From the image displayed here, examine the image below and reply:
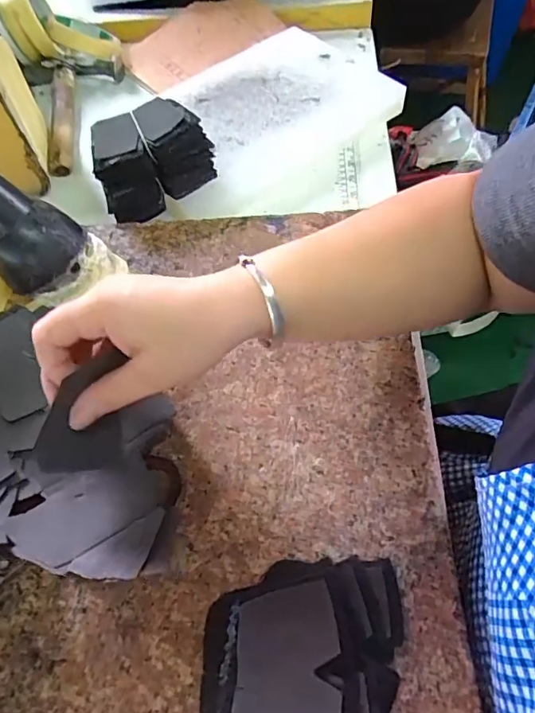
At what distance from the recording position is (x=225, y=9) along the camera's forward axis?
66.8cm

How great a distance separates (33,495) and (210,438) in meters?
0.121

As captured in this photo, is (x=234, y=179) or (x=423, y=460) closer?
(x=423, y=460)

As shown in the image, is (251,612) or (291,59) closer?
(251,612)

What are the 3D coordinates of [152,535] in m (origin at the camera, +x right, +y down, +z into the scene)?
(-0.066, 0.102, 0.293)

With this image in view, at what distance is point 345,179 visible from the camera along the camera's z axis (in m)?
0.546

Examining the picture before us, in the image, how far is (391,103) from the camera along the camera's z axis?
1.876 ft

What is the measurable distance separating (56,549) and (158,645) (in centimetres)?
8.6

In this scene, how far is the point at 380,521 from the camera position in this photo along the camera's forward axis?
335 mm

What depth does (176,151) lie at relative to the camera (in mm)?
459

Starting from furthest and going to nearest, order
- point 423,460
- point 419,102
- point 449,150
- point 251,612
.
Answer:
1. point 419,102
2. point 449,150
3. point 423,460
4. point 251,612

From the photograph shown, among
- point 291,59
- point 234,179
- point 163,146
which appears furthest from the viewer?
point 291,59

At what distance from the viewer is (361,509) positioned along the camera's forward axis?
34.0 centimetres

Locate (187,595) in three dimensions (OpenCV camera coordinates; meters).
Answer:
(-0.050, 0.150, 0.320)

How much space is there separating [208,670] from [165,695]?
3.0 cm

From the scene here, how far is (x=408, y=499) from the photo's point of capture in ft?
1.117

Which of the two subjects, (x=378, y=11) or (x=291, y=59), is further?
(x=378, y=11)

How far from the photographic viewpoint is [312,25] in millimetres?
689

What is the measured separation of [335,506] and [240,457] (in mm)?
74

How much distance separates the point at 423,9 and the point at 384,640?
1.263m

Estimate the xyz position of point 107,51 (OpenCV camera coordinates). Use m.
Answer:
(-0.203, -0.387, 0.648)

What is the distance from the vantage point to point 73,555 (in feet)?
0.929

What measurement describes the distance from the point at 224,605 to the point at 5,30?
692 mm
